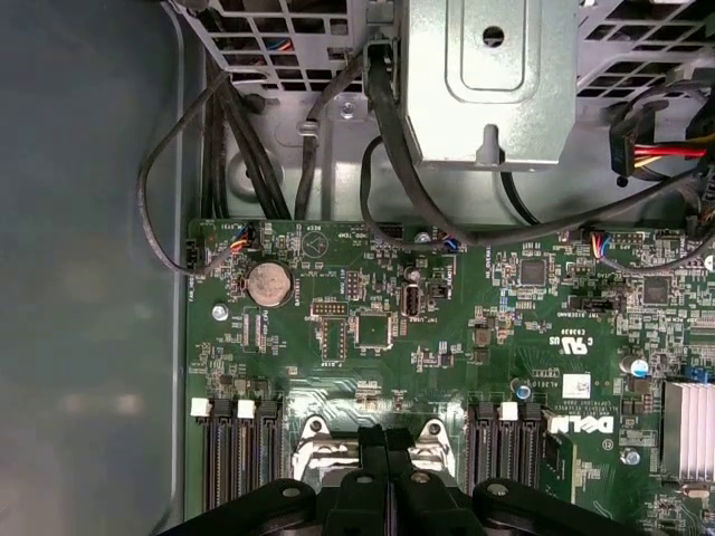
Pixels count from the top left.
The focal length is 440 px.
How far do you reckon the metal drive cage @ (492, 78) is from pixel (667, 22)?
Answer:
approx 74 mm
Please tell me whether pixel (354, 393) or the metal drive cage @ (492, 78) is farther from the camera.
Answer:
I'd go with pixel (354, 393).
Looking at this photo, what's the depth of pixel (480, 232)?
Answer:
Its depth is about 195 mm.
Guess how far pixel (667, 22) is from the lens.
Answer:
146 mm.
